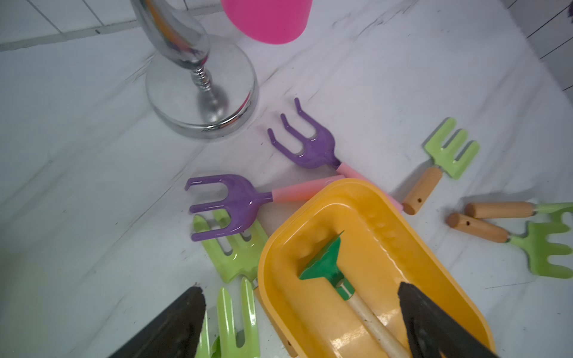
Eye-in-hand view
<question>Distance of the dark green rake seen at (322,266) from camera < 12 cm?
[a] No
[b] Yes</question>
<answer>[a] No</answer>
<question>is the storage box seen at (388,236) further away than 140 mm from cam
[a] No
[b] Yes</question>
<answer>[b] Yes</answer>
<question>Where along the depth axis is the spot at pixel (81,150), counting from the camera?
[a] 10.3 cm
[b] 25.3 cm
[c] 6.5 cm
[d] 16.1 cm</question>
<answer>[b] 25.3 cm</answer>
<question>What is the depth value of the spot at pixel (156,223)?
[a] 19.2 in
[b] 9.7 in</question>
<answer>[b] 9.7 in</answer>
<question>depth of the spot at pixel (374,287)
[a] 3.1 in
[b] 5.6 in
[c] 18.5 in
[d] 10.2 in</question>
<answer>[d] 10.2 in</answer>
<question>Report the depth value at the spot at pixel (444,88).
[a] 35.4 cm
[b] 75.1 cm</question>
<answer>[a] 35.4 cm</answer>
